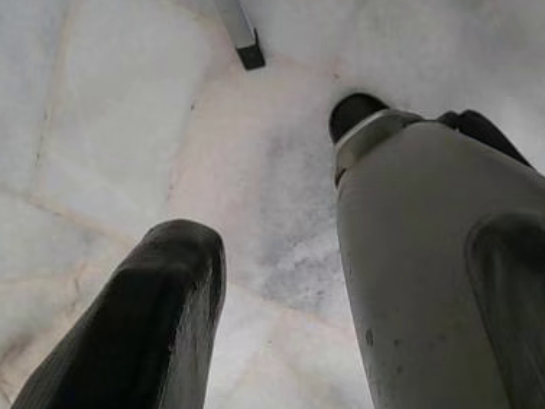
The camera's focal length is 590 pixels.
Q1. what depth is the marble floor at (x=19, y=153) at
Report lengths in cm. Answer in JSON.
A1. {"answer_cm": 64.6}

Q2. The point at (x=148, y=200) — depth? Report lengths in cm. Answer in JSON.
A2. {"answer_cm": 63.8}

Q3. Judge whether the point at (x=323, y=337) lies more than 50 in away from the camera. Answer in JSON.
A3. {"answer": false}

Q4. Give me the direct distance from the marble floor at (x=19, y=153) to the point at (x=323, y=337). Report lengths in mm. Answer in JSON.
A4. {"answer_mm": 382}

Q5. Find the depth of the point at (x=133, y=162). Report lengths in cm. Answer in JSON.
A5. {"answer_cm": 63.2}

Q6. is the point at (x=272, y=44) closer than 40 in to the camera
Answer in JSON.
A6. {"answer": true}

